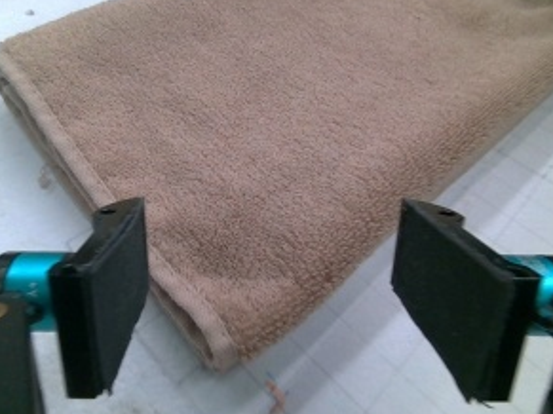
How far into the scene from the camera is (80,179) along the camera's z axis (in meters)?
0.149

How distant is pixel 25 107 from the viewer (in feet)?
0.543

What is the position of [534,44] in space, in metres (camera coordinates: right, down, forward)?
(0.147, -0.093, 0.252)

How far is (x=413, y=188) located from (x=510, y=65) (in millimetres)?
112

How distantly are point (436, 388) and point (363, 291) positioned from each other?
40mm

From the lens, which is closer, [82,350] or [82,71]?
[82,350]

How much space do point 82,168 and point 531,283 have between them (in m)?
0.144

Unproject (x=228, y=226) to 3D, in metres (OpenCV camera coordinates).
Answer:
(-0.017, 0.007, 0.147)

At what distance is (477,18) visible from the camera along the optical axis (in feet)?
0.862

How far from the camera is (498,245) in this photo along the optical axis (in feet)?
0.625

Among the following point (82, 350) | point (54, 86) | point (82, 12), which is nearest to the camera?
point (82, 350)

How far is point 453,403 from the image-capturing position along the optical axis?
0.144m

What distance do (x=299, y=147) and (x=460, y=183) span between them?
89 mm

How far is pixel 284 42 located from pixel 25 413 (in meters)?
0.209

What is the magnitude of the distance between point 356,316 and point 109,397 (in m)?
0.090

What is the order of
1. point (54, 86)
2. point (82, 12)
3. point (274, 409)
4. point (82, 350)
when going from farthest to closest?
point (82, 12) → point (54, 86) → point (274, 409) → point (82, 350)

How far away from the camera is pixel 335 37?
9.04 inches

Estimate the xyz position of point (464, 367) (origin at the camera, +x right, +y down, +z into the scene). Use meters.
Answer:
(0.035, 0.030, 0.081)

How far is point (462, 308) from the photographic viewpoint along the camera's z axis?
8.2cm

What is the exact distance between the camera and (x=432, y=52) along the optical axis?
0.770 feet

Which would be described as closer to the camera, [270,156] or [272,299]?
[272,299]

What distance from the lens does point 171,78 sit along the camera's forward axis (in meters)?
0.189
